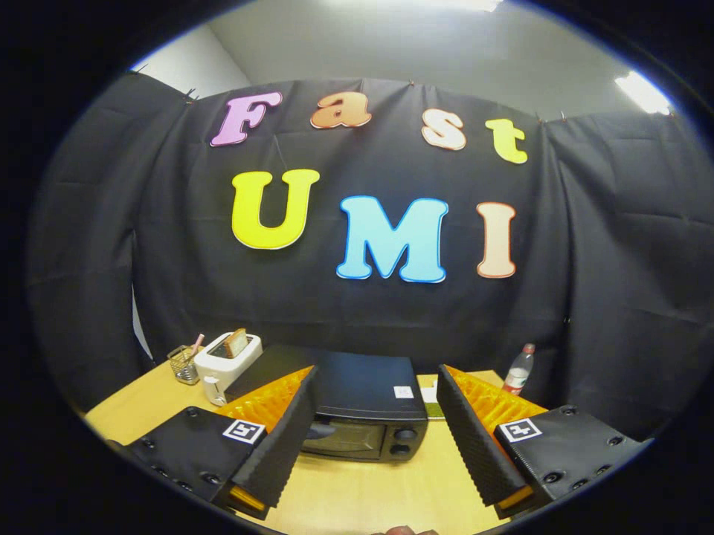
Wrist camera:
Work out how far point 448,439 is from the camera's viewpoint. 36.7 centimetres
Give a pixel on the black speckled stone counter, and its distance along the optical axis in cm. not in view
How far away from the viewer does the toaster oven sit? 29.7 centimetres
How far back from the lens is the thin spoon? not found
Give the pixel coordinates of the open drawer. no open drawer in view
